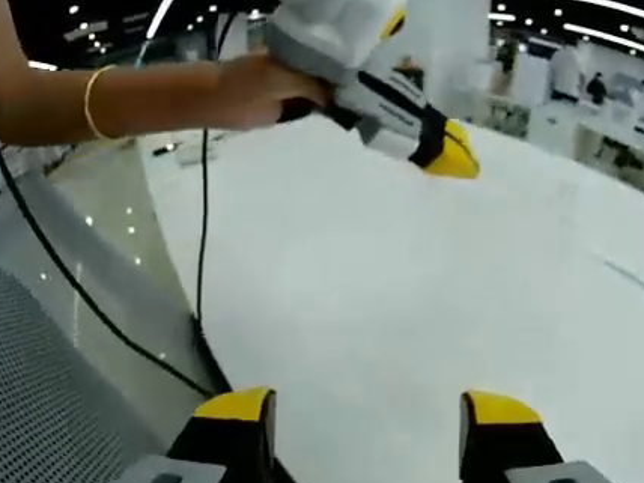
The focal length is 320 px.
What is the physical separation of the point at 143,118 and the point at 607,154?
4.96 metres

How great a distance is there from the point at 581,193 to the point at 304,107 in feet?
2.70

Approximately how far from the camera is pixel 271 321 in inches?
14.60

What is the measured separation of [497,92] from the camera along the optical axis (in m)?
2.17

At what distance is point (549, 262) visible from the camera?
422mm

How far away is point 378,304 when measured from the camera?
38.4 cm

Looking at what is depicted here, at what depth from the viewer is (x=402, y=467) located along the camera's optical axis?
0.707ft

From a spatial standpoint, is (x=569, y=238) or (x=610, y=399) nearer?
(x=610, y=399)

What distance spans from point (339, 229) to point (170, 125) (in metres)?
0.36

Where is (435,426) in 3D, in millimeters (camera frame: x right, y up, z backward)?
(99, -173, -244)

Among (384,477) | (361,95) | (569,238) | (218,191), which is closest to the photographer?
(361,95)

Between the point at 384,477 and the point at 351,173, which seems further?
the point at 351,173

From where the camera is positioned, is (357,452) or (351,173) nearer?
(357,452)

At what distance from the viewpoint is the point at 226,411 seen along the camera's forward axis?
88 millimetres

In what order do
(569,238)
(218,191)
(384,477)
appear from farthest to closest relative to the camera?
(218,191) → (569,238) → (384,477)

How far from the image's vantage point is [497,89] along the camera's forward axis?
7.085 feet

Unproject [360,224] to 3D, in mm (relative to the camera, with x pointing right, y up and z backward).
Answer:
(66, 28, -543)

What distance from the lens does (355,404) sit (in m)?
0.28

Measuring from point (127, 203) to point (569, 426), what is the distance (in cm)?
90.8

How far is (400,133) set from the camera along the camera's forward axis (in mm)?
193

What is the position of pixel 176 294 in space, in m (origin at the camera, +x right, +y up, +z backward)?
(-0.207, -0.074, -0.413)

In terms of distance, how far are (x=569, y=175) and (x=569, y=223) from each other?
384 mm

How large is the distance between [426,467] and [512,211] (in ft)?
1.75
